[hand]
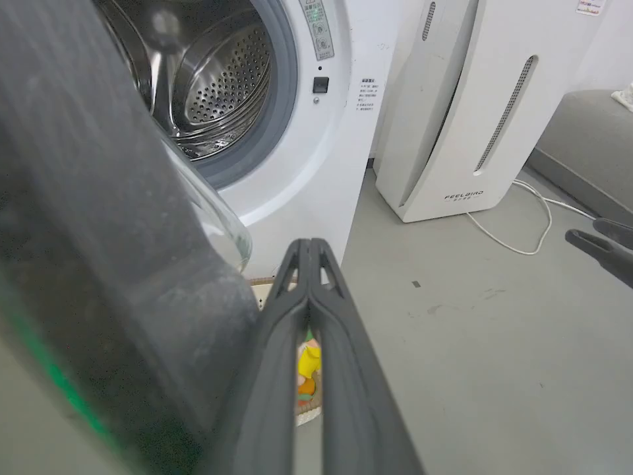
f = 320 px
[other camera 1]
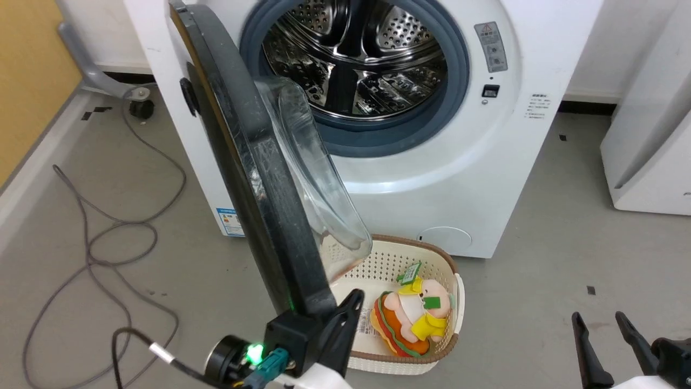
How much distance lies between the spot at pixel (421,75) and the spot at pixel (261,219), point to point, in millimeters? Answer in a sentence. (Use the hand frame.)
Between the spot at pixel (421,75) and the spot at pixel (261,219), the distance is 555 millimeters.
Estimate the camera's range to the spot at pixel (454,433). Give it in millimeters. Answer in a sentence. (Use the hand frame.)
The camera is separated from the spot at pixel (454,433) by 584 millimeters.
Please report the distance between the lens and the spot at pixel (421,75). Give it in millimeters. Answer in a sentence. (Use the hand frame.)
The camera sees the spot at pixel (421,75) at a depth of 779 millimeters.
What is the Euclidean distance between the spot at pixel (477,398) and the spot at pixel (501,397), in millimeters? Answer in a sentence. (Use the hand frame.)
The vector from the spot at pixel (477,398) to the spot at pixel (501,397) has a length of 53 millimeters.
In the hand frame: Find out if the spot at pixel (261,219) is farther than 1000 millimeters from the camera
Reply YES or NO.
NO
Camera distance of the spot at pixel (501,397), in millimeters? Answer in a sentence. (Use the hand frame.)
The spot at pixel (501,397) lies at roughly 643 millimeters from the camera.
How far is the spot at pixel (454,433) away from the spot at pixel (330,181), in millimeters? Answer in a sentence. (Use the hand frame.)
The real-world distance between the spot at pixel (454,433) and the spot at pixel (330,181) is approximately 505 millimeters.
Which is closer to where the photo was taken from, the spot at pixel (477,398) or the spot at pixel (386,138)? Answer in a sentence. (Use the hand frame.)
Between the spot at pixel (477,398) and the spot at pixel (386,138), the one that comes first in depth is the spot at pixel (477,398).
